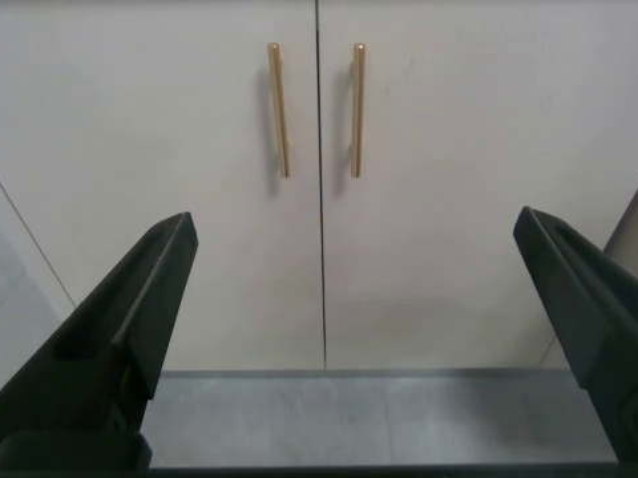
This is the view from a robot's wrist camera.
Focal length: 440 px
Question: How far into the scene is the spot at (150, 28), counting from the camera in mm? Answer in a sentence.
Answer: Along the camera's viewing axis, the spot at (150, 28) is 414 mm out.

Question: Say the depth of the spot at (360, 100). Measure in mm. Answer in a sentence.
Answer: The z-distance from the camera to the spot at (360, 100) is 435 mm.

Question: Give me the depth of the spot at (460, 310). Measure in mm. Answer in a sentence.
Answer: Along the camera's viewing axis, the spot at (460, 310) is 698 mm out.

